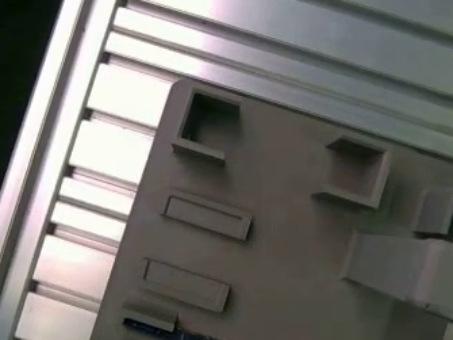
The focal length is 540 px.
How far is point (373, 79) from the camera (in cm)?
35.6
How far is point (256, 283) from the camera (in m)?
0.34
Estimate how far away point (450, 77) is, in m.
0.35
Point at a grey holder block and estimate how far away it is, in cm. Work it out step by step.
Location: (440, 277)
Edges: (411, 303), (429, 240)
Size in the image = √((429 − 411)² + (303 − 240)²) = 66 px
Physical size ≈ 2.6 cm
Distance from the camera = focal length × physical size ÷ size in the image = 540 × 2.6 ÷ 66 = 21.3 cm
